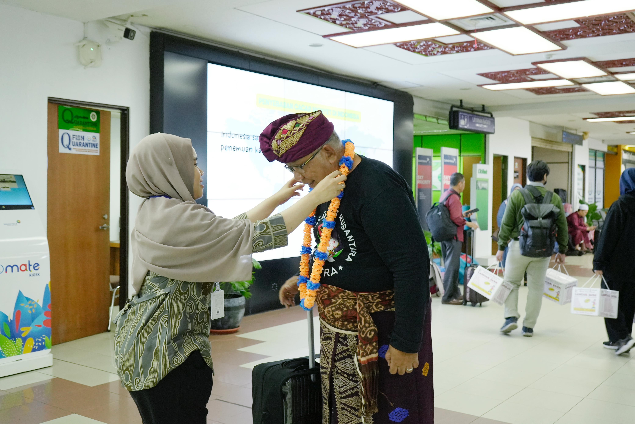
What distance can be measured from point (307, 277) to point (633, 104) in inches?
412

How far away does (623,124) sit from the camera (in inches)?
582

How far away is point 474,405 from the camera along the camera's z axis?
3.69 meters

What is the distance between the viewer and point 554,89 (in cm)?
964

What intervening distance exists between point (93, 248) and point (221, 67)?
7.86ft

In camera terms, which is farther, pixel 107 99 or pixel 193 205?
pixel 107 99

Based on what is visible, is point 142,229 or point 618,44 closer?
point 142,229

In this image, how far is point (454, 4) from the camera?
4.78 m

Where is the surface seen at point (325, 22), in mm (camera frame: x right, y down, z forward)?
(76, -1893, 5555)

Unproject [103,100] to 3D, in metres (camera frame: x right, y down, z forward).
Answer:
(-2.05, -1.07, 5.31)

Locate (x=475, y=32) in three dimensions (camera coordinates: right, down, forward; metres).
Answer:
(1.67, -1.89, 5.86)

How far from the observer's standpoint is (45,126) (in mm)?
4879

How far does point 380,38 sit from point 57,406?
182 inches

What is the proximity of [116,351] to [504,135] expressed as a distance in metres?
12.5

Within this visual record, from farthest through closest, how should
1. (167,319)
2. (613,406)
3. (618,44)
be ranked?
(618,44) → (613,406) → (167,319)

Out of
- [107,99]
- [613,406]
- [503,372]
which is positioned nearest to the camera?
[613,406]

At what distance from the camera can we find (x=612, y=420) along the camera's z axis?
344 centimetres

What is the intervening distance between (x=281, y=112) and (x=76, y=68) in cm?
261

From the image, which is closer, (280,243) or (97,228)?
(280,243)

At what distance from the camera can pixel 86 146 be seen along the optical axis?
552cm

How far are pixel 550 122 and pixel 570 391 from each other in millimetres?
12228

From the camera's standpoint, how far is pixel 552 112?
1164 centimetres

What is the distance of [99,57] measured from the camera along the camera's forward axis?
5.15 meters
